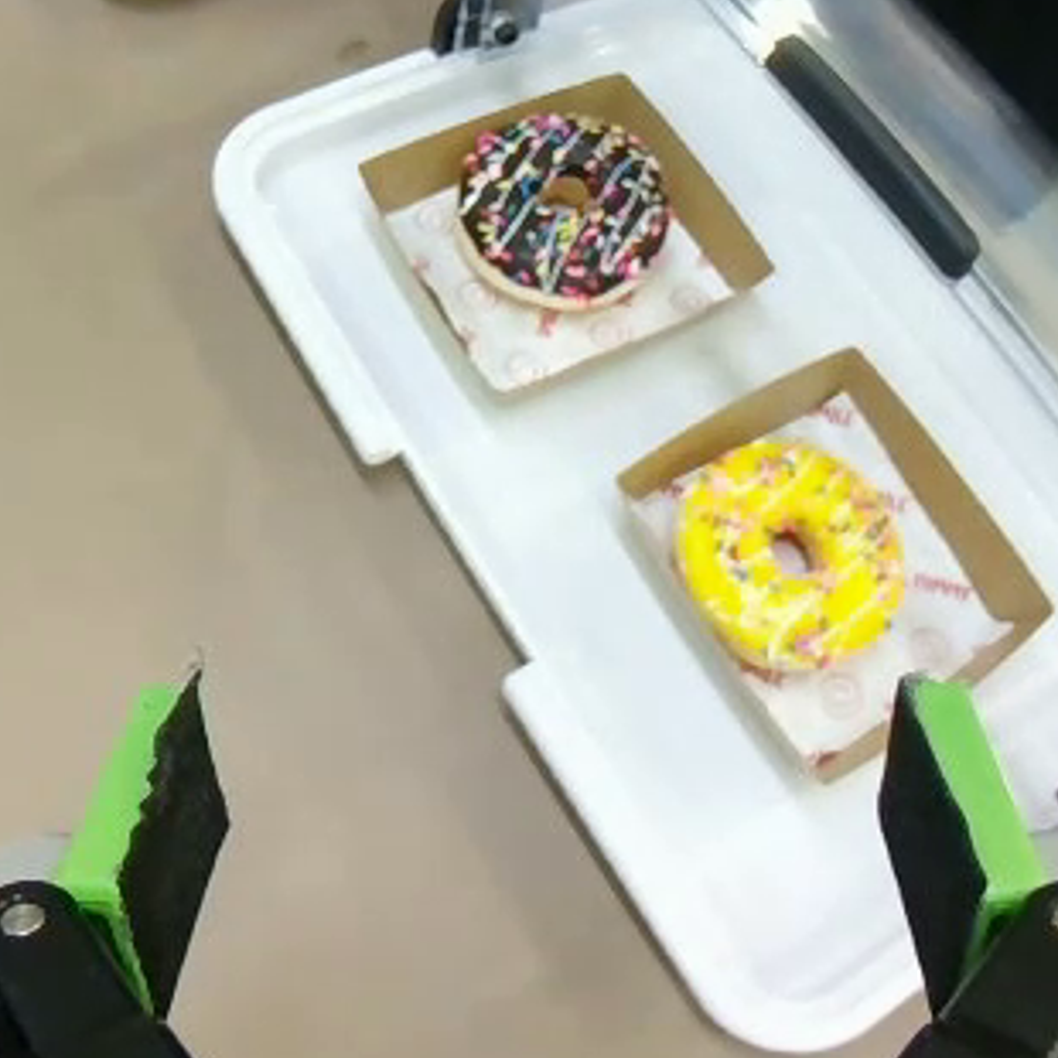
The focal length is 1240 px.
The physical width of the sprinkled donut near (564, 223) comes out to 4 inches.
The camera sees the cardboard tray near (1005, 581) at a depth of 19 inches.
The cardboard tray near (1005, 581) lies at a distance from the yellow donut near (769, 493) of about 4 inches.
